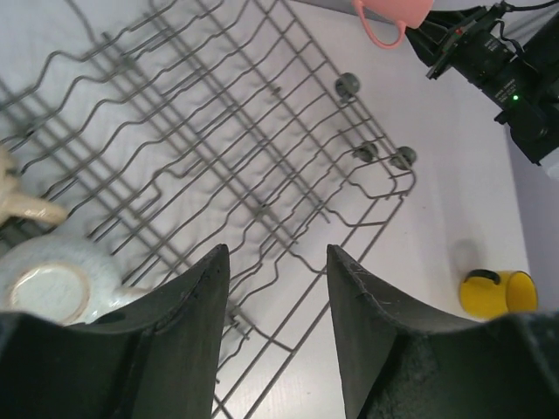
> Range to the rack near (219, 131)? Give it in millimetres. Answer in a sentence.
It's about 427mm away.
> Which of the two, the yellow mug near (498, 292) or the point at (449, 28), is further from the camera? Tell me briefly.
the yellow mug near (498, 292)
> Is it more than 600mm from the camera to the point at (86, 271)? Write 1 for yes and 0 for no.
0
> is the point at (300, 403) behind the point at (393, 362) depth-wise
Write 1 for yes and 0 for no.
1
